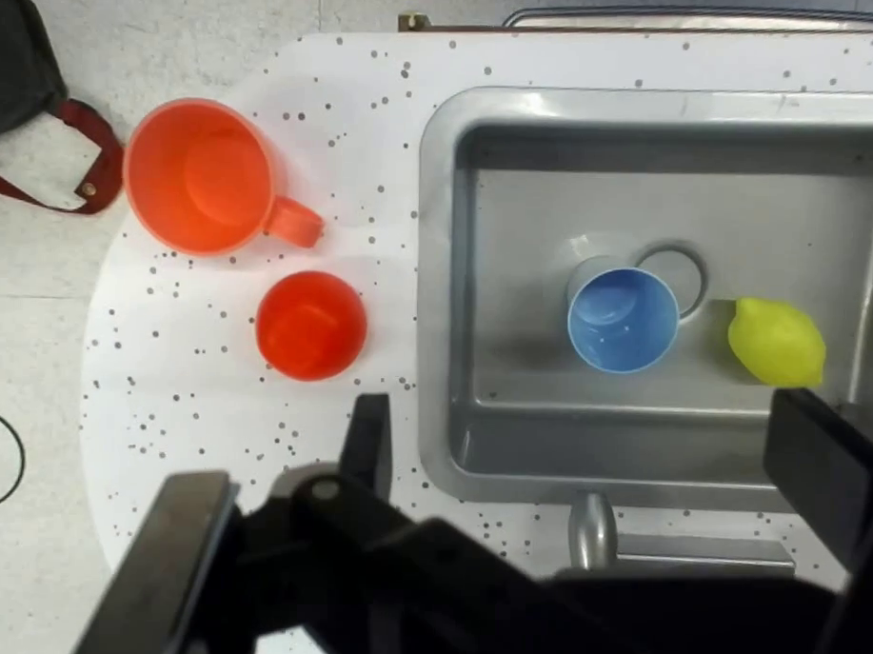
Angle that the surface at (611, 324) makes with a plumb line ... 60 degrees
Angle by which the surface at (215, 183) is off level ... 1 degree
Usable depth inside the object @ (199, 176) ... 3.9 centimeters
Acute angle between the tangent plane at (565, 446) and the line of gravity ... 11 degrees
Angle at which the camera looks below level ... 76 degrees
